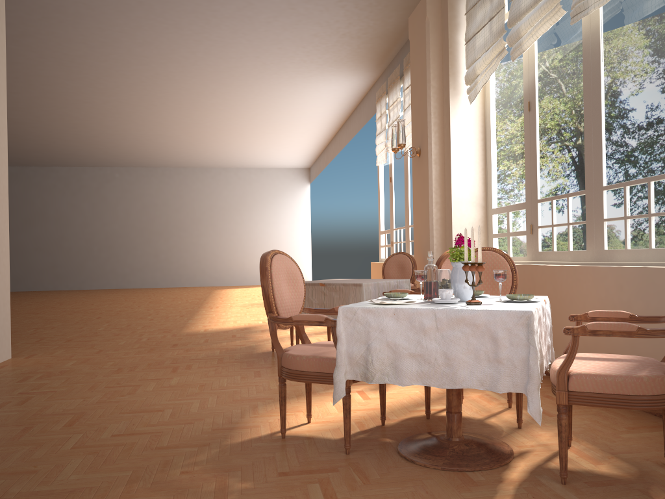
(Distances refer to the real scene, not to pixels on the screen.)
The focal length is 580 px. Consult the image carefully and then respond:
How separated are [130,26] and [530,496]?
7.61 m

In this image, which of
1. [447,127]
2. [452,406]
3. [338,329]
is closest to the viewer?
[338,329]

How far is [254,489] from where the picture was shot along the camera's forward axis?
7.24ft

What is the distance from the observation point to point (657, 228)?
3.28m

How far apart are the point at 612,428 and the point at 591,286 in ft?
3.38

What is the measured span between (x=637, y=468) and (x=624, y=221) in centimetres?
171

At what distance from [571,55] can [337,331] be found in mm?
2949

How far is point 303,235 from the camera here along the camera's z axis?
1990cm

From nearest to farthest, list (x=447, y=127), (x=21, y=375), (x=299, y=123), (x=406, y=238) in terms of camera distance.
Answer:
1. (x=21, y=375)
2. (x=447, y=127)
3. (x=406, y=238)
4. (x=299, y=123)

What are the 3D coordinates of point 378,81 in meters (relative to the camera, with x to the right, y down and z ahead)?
(0.80, -3.06, 10.06)

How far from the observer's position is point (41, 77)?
31.7ft

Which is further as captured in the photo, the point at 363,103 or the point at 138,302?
the point at 138,302

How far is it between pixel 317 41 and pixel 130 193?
1254 centimetres

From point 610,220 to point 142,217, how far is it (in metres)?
17.4

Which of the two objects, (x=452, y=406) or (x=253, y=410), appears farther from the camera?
(x=253, y=410)

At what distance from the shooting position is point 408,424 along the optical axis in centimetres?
302

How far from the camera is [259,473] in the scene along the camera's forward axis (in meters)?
2.37

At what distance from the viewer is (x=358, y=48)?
8.60 meters

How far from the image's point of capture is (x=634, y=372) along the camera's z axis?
2155 millimetres

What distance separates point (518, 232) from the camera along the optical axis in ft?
16.0

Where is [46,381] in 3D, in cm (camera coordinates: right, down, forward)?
(-214, 93, 432)

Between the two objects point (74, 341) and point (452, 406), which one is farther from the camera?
point (74, 341)

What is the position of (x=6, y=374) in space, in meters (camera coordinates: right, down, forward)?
(-2.61, 0.94, 4.60)
